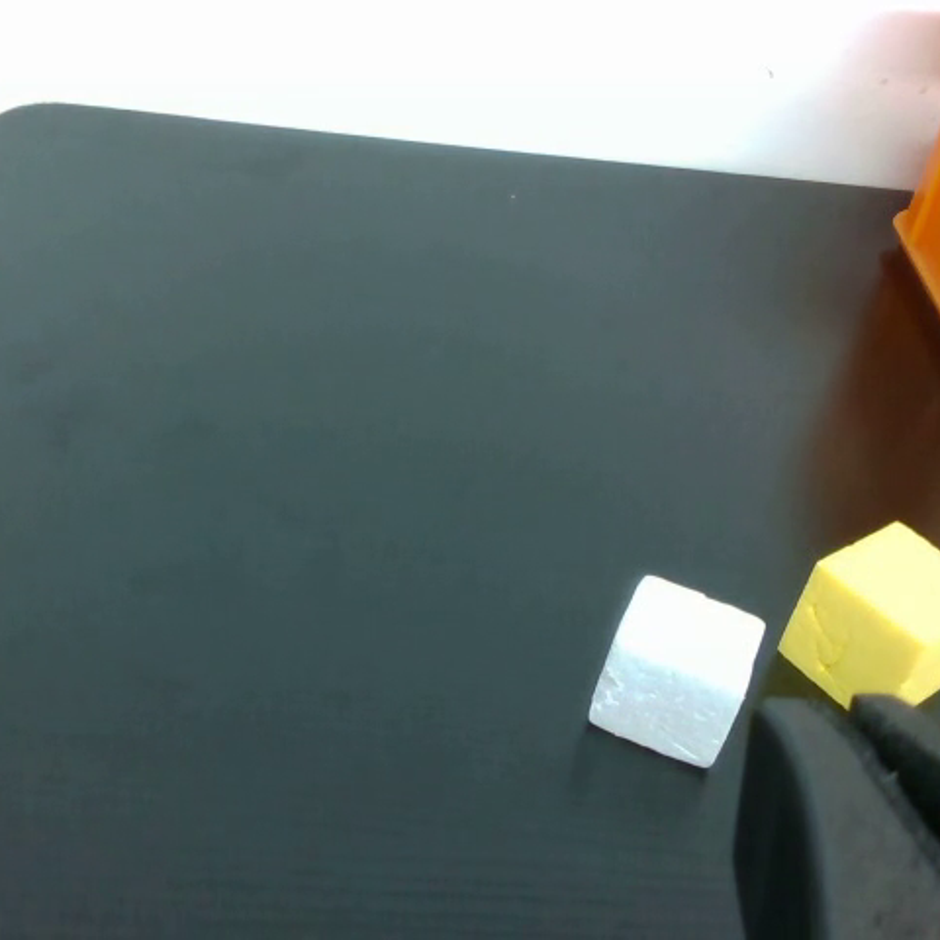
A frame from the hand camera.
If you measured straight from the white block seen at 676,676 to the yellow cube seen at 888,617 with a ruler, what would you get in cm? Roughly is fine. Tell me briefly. ~6 centimeters
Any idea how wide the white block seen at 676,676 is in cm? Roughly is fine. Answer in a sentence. That'd be about 3 centimeters.
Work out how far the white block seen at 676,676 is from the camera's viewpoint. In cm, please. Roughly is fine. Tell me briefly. Approximately 29 centimeters.
